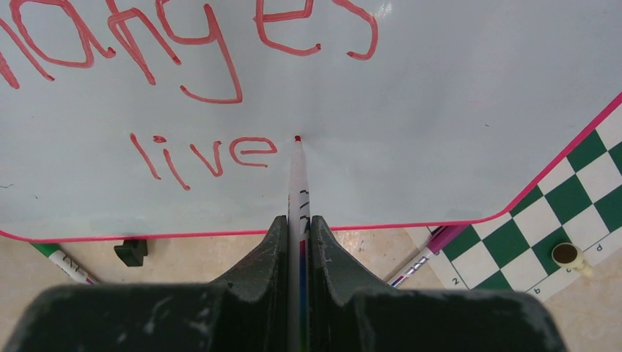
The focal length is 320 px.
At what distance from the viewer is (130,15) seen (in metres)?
0.121

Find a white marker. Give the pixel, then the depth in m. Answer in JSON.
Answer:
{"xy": [298, 191], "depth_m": 0.150}

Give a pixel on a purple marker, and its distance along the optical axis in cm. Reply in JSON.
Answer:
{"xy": [433, 246], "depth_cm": 29.8}

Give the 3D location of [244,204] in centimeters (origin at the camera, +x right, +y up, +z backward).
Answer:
(-4.9, -2.0, -23.4)

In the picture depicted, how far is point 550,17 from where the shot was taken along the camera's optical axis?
13.0cm

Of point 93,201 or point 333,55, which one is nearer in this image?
point 333,55

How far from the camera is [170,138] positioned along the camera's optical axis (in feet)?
0.576

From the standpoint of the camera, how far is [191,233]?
10.50 inches

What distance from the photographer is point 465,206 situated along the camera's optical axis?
0.258 m

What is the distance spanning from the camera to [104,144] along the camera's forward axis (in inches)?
6.94

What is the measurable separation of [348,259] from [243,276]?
31mm

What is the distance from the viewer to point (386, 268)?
1.009ft

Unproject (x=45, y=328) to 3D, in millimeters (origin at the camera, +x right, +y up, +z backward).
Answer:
(-27, -15, -32)

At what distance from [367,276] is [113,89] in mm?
143

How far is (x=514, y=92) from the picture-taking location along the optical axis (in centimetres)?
16.2

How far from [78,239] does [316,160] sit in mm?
221

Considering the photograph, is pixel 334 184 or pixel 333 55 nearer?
pixel 333 55

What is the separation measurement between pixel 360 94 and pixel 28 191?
22.3 centimetres

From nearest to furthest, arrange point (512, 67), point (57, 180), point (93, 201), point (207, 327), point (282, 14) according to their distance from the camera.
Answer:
point (207, 327) < point (282, 14) < point (512, 67) < point (57, 180) < point (93, 201)
